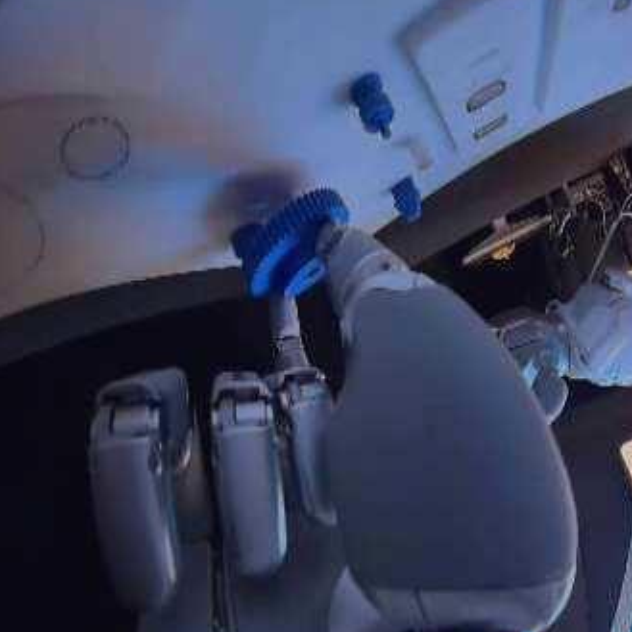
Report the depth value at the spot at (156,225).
around 11.3 centimetres
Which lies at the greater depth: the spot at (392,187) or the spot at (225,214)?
the spot at (392,187)
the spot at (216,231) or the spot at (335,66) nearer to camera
the spot at (335,66)
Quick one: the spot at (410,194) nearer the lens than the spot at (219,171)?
nope
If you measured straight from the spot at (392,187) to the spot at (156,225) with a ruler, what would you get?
around 16.0 centimetres
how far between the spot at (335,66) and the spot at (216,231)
around 9.7 centimetres
